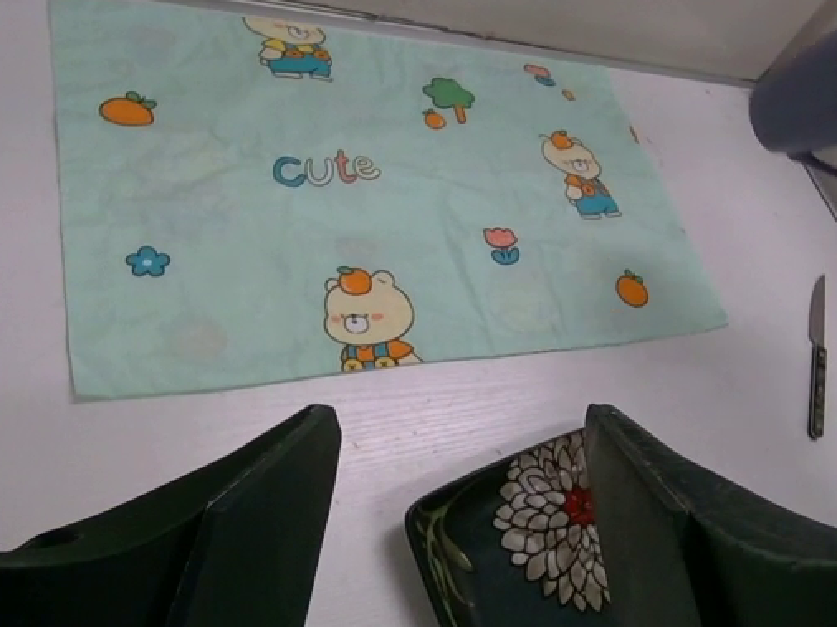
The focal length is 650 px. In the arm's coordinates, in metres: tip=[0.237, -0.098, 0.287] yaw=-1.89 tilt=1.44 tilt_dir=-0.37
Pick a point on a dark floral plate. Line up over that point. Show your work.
Dark floral plate: pixel (505, 541)
Where the gripper would land: (290, 604)
Gap right in the image: about 0.135 m
Gap up in the image: about 0.047 m
Image right, in the arm's axes = (cos(yaw), sin(yaw)) = (cos(-1.89), sin(-1.89)) = (-0.314, -0.949)
Image up, in the arm's axes = (-sin(yaw), cos(yaw)) = (0.949, -0.314)
Move = gap right * image right + gap up * image up = 0.135 * (-0.314, -0.949) + 0.047 * (0.949, -0.314) = (0.002, -0.143) m
Target = tip + move = (0.237, -0.098) + (0.002, -0.143) = (0.239, -0.241) m
Length of the move = sqrt(0.002^2 + (-0.143)^2) = 0.143 m
Lined up already (within 0.02 m)? 0.143 >= 0.02, so no
